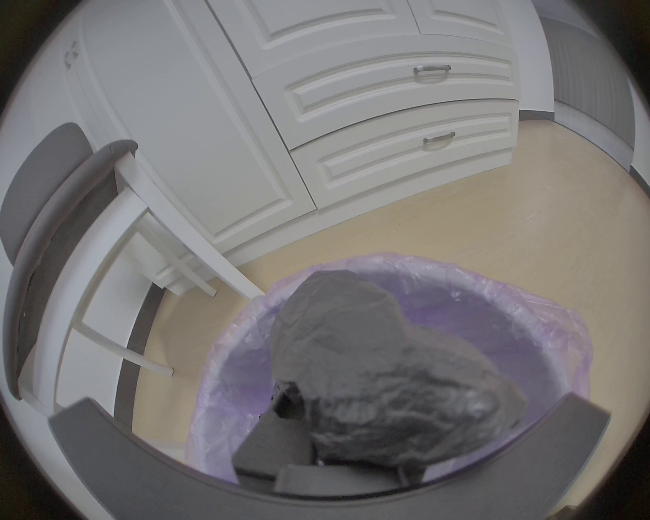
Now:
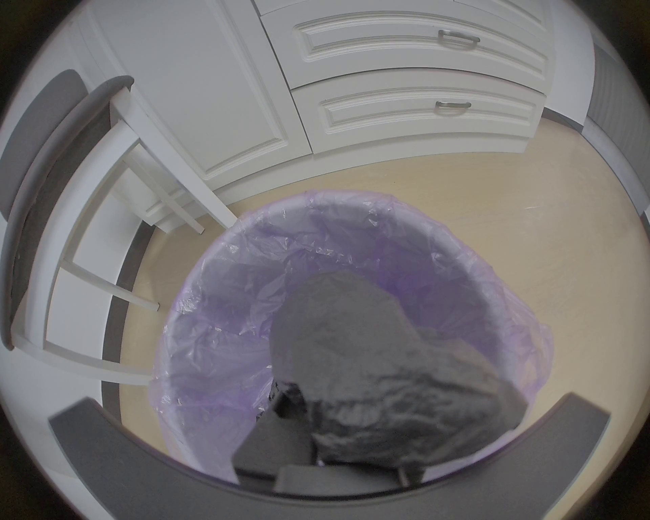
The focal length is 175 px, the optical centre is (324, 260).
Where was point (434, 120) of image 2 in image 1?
[425, 156]
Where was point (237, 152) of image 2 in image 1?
[244, 215]
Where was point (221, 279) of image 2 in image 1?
[251, 361]
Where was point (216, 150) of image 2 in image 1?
[223, 214]
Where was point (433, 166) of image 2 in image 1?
[432, 200]
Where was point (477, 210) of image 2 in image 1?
[485, 233]
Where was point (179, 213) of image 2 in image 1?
[190, 276]
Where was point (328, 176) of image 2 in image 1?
[334, 228]
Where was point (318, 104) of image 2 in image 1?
[316, 162]
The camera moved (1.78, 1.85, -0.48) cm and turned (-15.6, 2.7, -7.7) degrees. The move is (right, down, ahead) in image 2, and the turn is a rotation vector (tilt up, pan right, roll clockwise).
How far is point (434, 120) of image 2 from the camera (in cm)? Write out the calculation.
In image 1: (425, 156)
Lens distortion: too large to triangulate
Estimated depth ≈ 34.3 cm
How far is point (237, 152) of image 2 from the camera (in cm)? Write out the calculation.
In image 1: (244, 215)
Lens distortion: too large to triangulate
Estimated depth ≈ 41.1 cm
